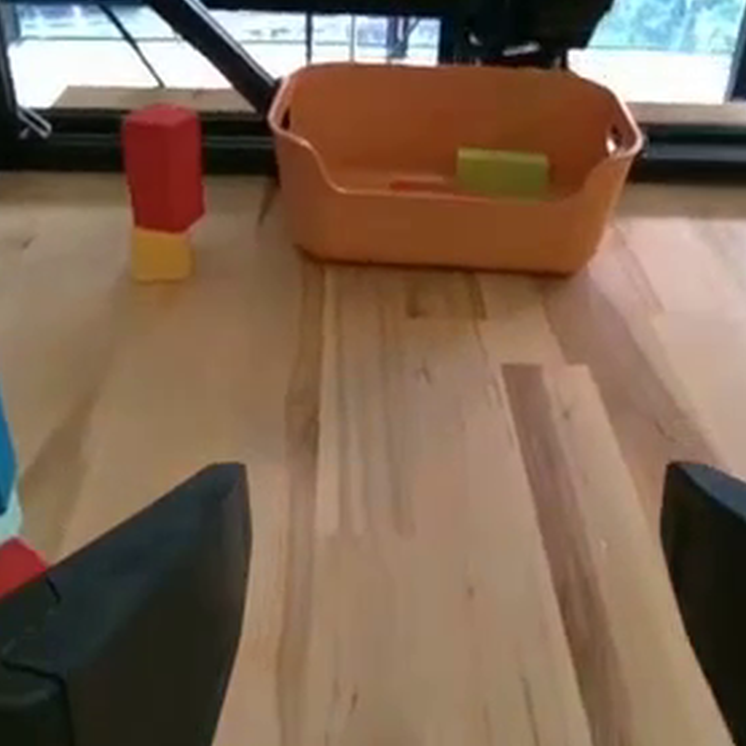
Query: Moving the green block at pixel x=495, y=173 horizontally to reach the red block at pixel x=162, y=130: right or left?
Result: Left
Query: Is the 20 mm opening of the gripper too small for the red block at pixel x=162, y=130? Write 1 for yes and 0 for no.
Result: 1
